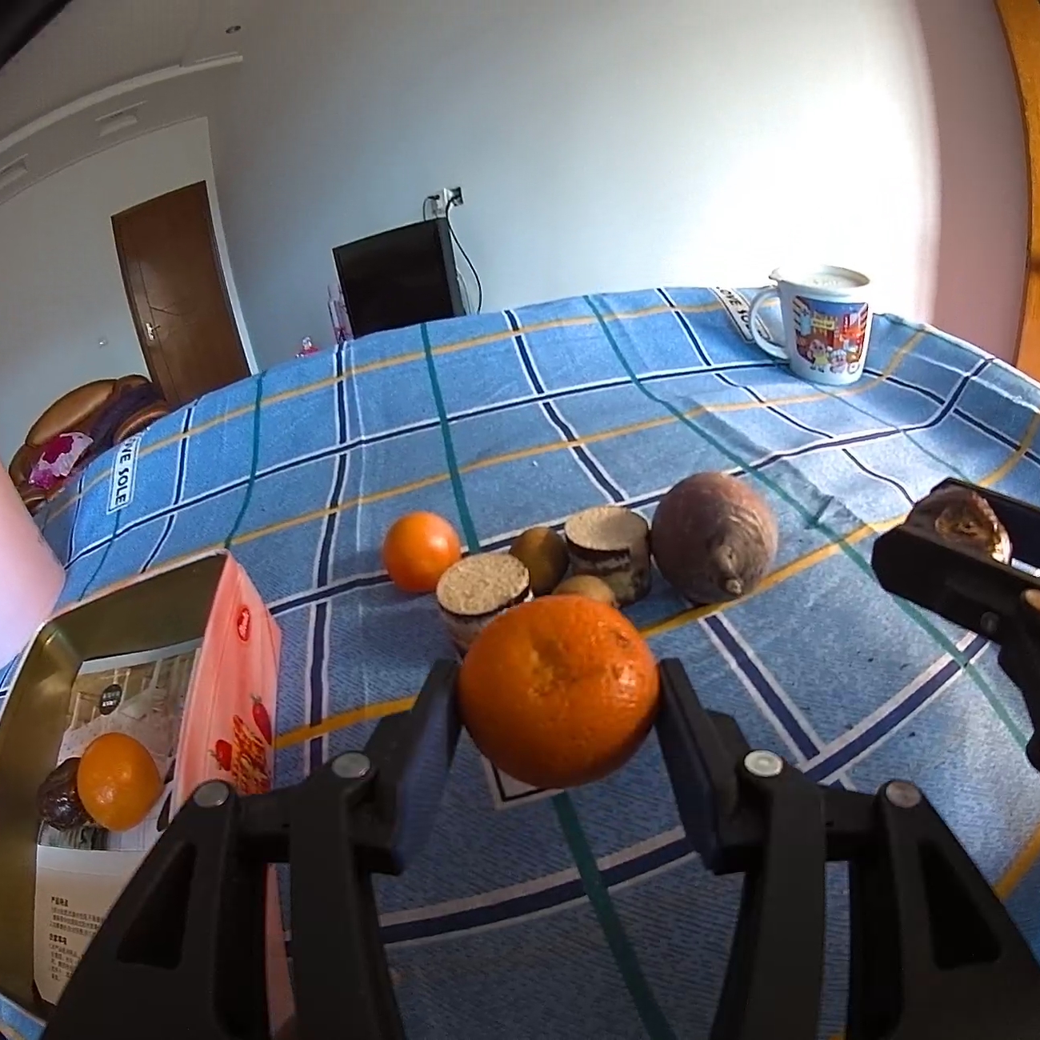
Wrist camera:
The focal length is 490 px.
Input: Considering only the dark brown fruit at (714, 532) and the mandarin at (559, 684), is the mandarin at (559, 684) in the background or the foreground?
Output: The foreground.
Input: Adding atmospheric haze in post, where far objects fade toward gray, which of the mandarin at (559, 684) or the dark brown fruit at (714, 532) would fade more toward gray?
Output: The dark brown fruit.
